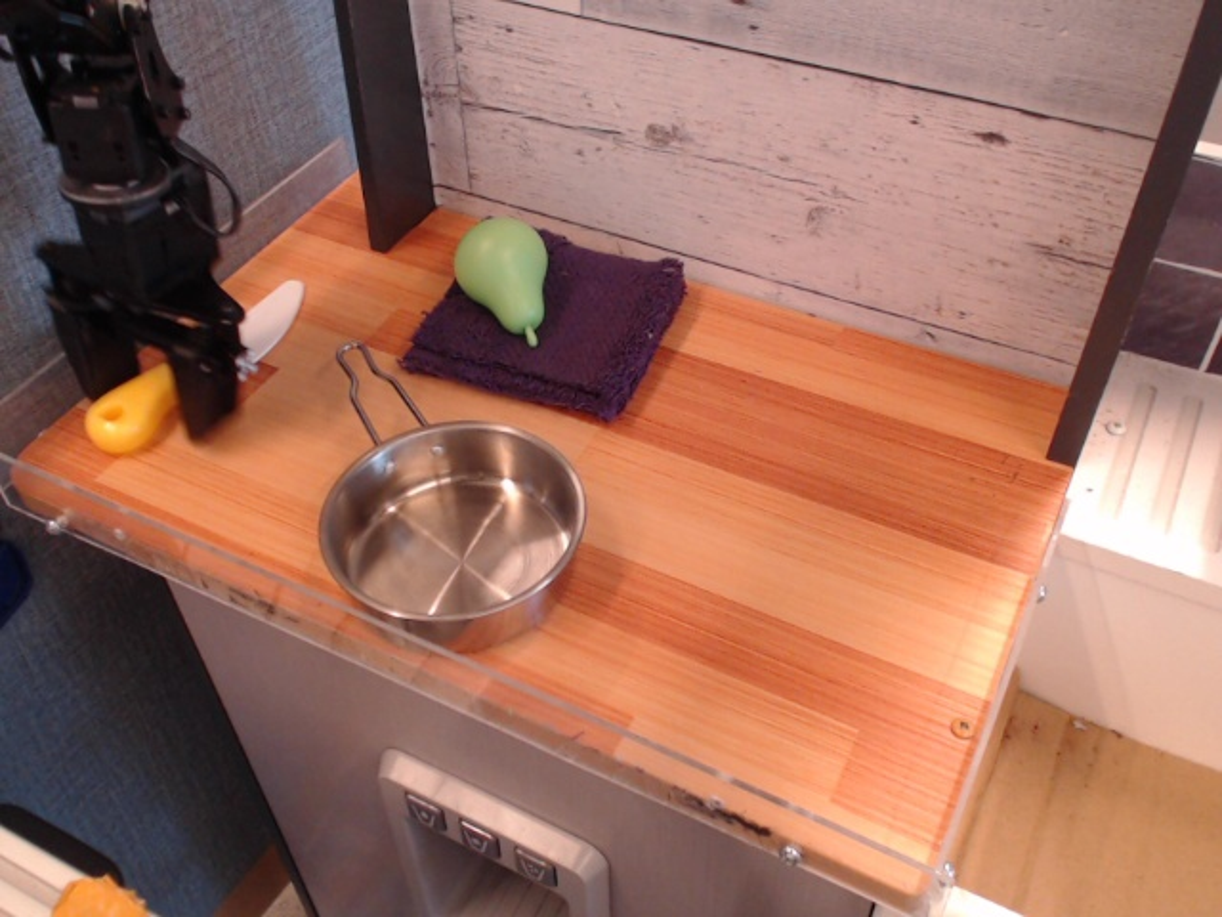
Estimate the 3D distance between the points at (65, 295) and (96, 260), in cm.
3.6
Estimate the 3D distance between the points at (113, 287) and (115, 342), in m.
0.05
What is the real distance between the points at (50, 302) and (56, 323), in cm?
1.0
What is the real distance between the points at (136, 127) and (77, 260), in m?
0.08
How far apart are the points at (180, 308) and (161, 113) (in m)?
0.07
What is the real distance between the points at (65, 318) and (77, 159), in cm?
8.2
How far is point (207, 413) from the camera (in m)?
0.48
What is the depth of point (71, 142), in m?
0.42
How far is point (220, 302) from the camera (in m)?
0.46
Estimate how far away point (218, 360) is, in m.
0.47
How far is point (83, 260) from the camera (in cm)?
47.4
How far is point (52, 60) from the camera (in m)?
0.42
